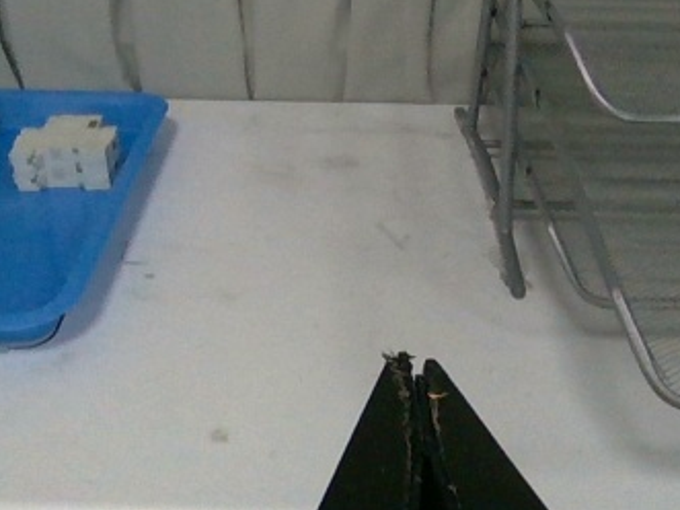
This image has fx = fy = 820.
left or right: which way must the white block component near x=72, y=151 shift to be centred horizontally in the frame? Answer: Right.
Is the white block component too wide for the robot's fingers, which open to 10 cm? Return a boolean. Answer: False
